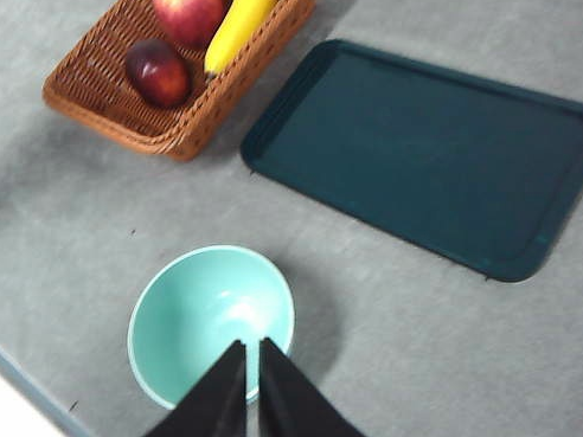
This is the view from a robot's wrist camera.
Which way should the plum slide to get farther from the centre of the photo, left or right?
Left.
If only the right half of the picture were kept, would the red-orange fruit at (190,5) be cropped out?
Yes.
